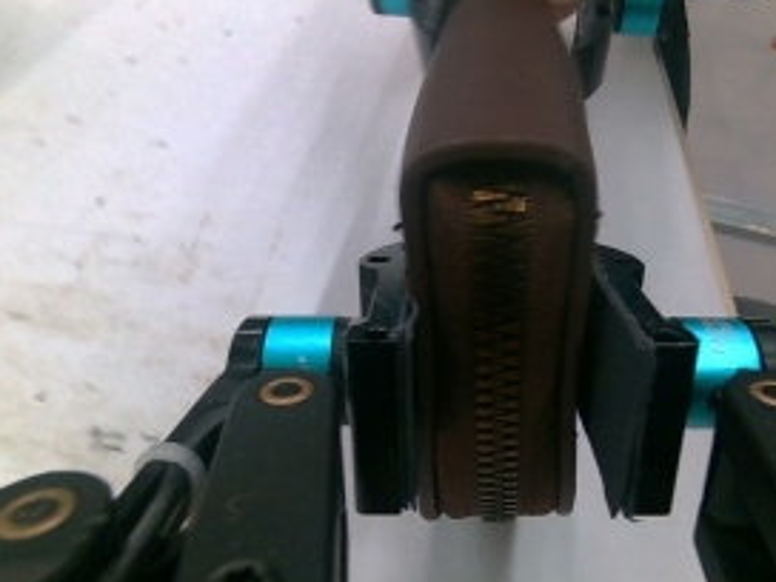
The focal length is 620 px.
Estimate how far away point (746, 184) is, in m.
1.30
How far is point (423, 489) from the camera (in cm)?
9.4
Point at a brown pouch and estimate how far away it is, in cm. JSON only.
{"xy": [500, 164], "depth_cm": 7.6}
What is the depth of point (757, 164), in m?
1.35
